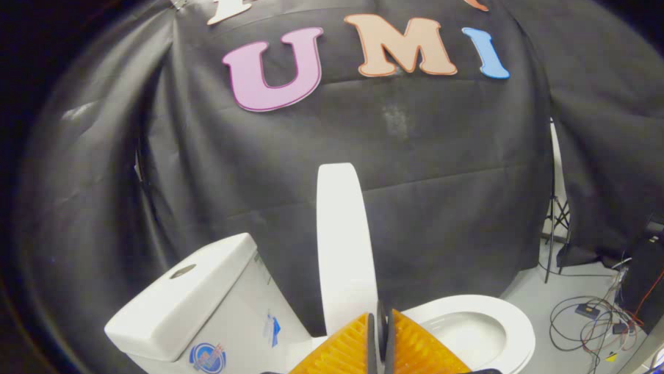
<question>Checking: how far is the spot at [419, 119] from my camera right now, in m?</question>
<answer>That's 0.69 meters.</answer>
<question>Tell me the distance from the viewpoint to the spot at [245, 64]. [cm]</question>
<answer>Estimated at 65 centimeters.</answer>
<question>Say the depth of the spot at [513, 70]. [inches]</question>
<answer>The depth is 27 inches.</answer>
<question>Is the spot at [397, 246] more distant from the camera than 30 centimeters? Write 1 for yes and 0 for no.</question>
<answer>1</answer>
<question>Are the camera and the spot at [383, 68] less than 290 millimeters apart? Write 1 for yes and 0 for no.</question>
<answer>0</answer>
